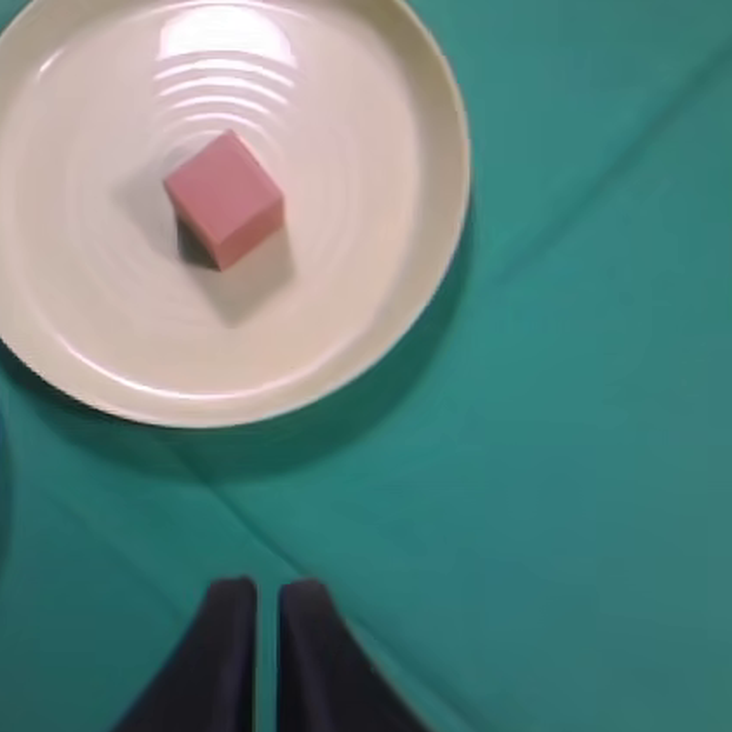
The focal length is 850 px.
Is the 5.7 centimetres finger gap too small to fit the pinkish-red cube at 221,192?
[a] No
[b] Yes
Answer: [a]
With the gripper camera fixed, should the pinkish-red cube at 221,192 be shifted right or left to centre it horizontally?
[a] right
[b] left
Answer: [a]
